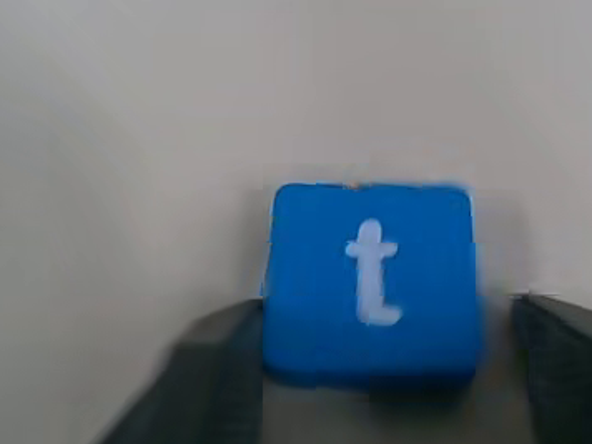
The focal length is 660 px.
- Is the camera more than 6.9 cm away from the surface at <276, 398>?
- Yep
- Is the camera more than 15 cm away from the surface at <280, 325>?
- Nope
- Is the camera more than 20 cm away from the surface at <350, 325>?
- Nope
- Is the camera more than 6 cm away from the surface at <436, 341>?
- Yep
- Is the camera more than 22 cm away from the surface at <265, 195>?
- Nope
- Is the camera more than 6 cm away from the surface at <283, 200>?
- Yep
